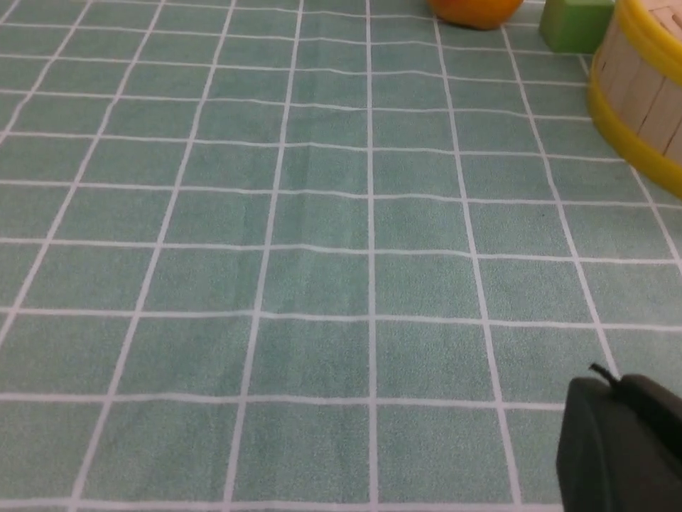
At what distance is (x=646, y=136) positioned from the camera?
0.34m

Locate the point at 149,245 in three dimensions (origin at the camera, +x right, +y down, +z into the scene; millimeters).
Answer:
(-85, -5, 289)

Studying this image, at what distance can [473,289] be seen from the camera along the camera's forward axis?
0.911 ft

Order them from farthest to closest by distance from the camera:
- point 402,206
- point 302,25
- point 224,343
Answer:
point 302,25 > point 402,206 > point 224,343

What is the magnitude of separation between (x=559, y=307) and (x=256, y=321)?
0.422ft

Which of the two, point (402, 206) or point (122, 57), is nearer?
point (402, 206)

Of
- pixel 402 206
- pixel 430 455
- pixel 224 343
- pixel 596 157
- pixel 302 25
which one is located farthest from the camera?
pixel 302 25

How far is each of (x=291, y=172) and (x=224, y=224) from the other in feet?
0.16

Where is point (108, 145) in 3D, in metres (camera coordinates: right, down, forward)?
(-0.121, -0.057, 0.340)

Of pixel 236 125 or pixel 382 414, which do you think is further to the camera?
pixel 236 125

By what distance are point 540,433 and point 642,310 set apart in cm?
8.4

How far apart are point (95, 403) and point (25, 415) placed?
0.076 ft

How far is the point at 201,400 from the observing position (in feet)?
0.77

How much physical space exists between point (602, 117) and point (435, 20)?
153 mm

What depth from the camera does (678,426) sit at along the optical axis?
0.10 meters

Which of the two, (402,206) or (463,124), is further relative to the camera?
(463,124)

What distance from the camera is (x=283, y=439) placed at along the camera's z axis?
224mm

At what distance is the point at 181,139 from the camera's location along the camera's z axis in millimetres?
347

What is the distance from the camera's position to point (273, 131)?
355 mm

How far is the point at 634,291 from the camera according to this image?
281 millimetres

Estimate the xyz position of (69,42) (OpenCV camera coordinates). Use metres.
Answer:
(-0.172, -0.135, 0.415)

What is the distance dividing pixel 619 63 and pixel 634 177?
0.212 feet

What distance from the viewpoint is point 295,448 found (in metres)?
0.22
